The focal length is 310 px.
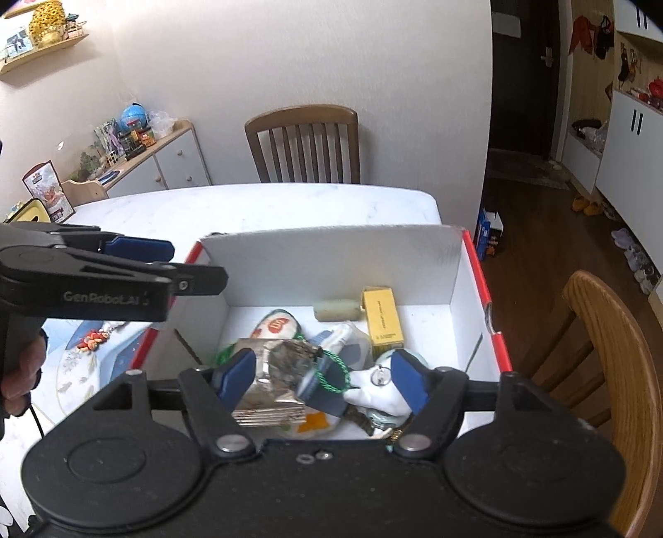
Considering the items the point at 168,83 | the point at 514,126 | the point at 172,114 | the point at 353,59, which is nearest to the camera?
the point at 353,59

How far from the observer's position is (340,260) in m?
0.32

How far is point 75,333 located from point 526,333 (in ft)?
4.84

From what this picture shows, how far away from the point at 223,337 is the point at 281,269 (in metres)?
0.11

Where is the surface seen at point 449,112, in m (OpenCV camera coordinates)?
(0.481, -0.654, 0.991)

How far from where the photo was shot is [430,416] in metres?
0.07

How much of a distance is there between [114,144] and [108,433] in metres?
1.50

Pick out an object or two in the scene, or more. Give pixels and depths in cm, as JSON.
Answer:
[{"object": "foil bag", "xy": [282, 373], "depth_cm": 22.2}, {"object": "white plush glove", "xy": [375, 391], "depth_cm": 22.8}, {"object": "pale green cylinder", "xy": [337, 311], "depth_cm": 34.2}, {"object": "patterned mat", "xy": [91, 356], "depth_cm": 35.3}, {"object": "box", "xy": [481, 289], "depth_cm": 22.2}, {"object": "yellow carton", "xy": [382, 319], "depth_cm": 30.4}]

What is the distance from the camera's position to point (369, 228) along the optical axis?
0.951ft

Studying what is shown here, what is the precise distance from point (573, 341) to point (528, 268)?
1.620 ft

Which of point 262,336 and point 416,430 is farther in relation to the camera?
point 262,336

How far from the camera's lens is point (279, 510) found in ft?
0.13

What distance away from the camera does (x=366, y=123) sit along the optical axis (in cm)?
111.1

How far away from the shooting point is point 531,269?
1.35 m

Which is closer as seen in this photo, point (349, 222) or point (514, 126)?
point (349, 222)

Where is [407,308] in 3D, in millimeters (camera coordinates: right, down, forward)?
(95, 30, 350)

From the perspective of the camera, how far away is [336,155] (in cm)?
115.5

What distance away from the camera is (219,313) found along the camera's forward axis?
1.170ft
